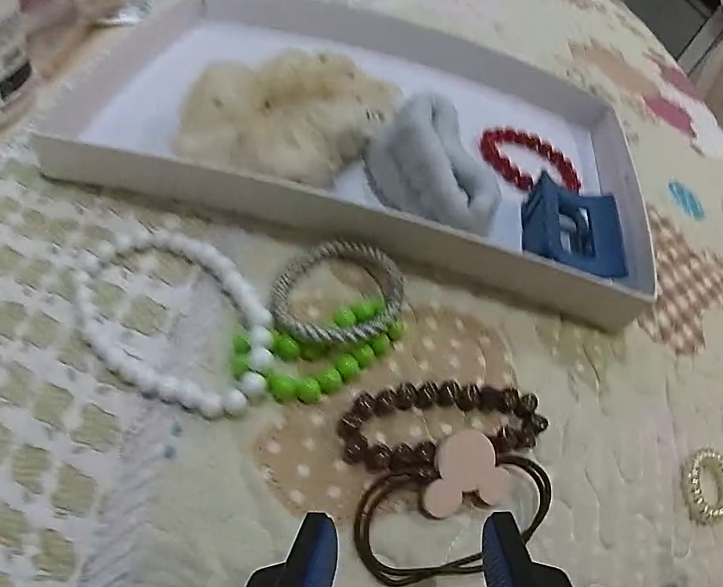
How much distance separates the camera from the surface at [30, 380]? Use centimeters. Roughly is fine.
17 centimeters
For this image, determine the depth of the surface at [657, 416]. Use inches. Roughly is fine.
9 inches
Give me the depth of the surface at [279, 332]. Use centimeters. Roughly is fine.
20 centimeters
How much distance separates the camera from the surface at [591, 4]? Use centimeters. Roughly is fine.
65 centimeters
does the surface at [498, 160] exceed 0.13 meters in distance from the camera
yep
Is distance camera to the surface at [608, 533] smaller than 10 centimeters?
nope
